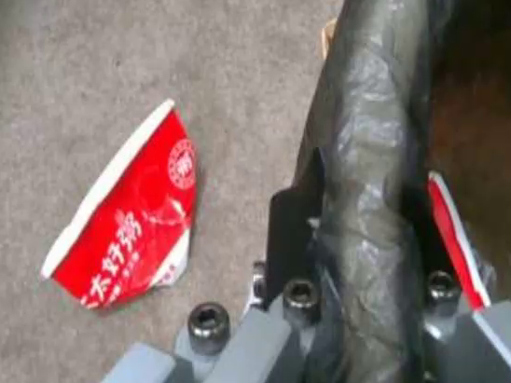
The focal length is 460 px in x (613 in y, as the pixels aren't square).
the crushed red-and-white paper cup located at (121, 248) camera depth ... 0.430 meters
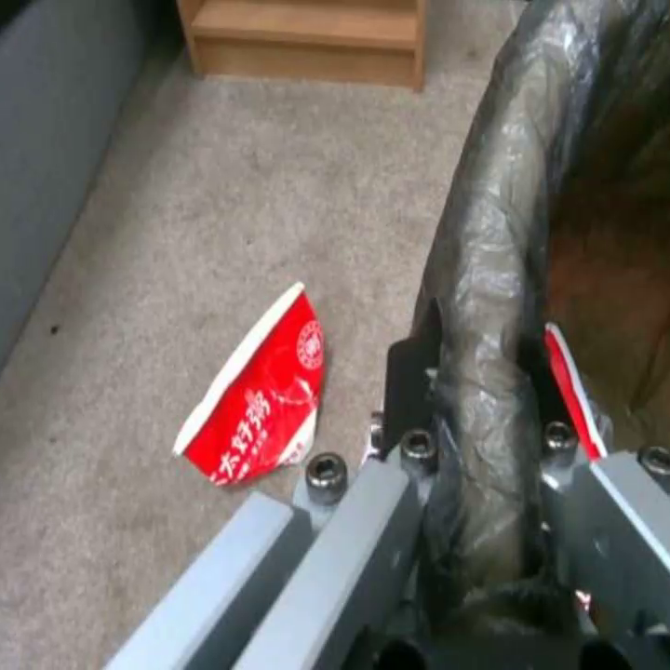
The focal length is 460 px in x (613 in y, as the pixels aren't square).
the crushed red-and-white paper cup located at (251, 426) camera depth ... 0.441 meters
